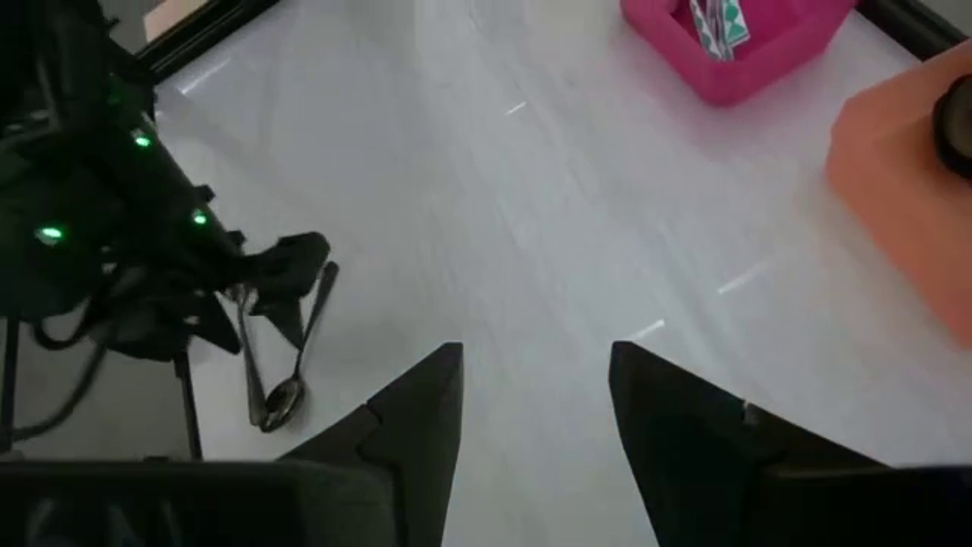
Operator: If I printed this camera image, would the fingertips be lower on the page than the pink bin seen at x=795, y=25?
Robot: yes
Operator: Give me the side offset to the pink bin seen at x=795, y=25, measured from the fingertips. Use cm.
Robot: 21.4 cm right
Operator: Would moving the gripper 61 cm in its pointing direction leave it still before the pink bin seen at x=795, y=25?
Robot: no
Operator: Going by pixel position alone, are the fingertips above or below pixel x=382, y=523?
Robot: above
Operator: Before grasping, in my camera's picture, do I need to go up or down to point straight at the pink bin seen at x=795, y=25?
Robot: up
